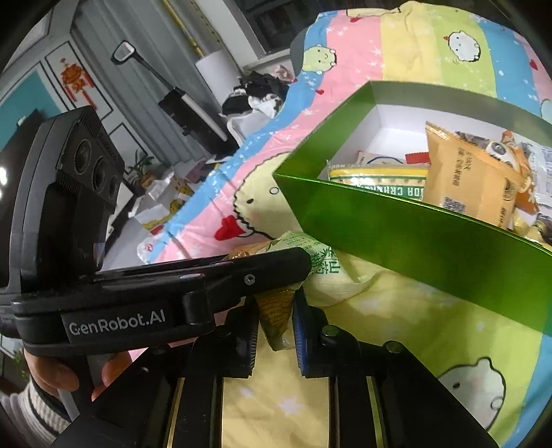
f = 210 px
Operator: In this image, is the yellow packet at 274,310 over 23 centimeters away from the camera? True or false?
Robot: false
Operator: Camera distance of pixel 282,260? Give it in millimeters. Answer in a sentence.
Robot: Seen from the camera, pixel 282,260 lies at a depth of 97 millimeters.
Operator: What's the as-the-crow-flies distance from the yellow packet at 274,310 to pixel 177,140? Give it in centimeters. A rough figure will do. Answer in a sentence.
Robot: Measured point to point, the yellow packet at 274,310 and pixel 177,140 are 188 centimeters apart.
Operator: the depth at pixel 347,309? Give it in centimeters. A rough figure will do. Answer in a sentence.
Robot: Pixel 347,309 lies at roughly 13 centimeters from the camera.
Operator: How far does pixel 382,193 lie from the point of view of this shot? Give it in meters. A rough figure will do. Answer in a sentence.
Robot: Pixel 382,193 appears at a camera distance of 0.08 meters.
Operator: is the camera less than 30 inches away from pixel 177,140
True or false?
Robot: false
